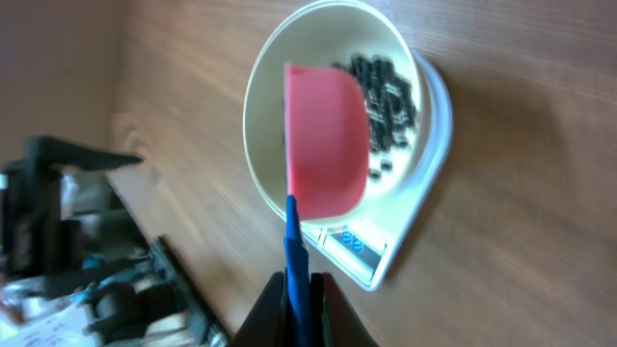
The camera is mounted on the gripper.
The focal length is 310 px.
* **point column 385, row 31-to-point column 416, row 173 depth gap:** 2 in.
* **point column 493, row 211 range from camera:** 10 in.
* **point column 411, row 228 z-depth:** 12 in.
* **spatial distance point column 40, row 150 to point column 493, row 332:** 16 in.
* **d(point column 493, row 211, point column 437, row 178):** 2 in.
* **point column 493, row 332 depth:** 10 in.
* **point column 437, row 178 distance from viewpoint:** 11 in.
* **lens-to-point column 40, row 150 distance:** 10 in.
